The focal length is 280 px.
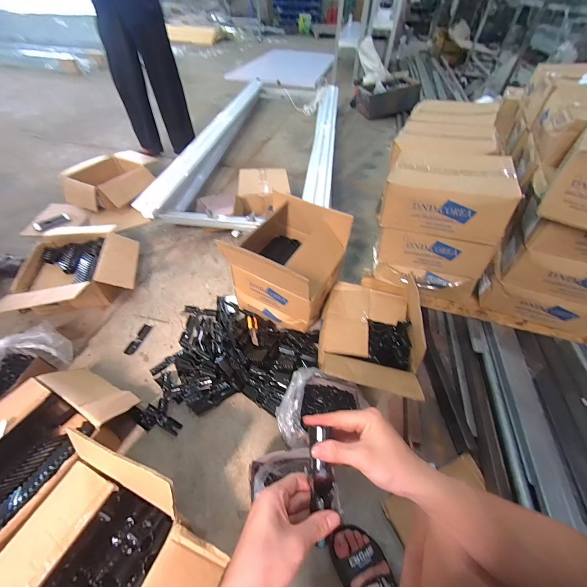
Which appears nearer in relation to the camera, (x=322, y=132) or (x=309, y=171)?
(x=309, y=171)

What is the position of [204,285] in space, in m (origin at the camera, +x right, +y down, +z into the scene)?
(-0.382, -0.032, 1.198)

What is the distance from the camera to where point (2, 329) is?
103.9 cm

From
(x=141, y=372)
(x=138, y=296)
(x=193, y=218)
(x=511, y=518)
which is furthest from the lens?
(x=193, y=218)

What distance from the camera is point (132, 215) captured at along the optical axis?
1509 mm

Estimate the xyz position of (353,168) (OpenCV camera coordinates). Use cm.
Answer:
(44.9, -94.4, 209.6)

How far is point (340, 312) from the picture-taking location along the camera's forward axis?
0.973 m

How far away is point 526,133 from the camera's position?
0.982 m

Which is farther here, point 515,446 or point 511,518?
point 515,446

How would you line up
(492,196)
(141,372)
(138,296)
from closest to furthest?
(492,196) < (141,372) < (138,296)

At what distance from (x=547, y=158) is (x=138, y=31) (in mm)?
1999

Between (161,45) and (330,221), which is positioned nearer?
(330,221)

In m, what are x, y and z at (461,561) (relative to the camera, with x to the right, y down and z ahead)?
(0.206, 0.330, 0.342)

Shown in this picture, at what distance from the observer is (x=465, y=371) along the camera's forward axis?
3.078 feet

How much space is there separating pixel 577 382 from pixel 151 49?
2.411m

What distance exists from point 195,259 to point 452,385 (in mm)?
1157

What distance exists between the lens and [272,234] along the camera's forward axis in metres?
1.072

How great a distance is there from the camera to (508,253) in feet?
2.845

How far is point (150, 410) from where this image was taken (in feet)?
2.741

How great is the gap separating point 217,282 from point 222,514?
2.660 feet

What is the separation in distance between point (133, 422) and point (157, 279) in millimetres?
607

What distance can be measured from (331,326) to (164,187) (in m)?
1.169

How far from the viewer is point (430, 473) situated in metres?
0.317
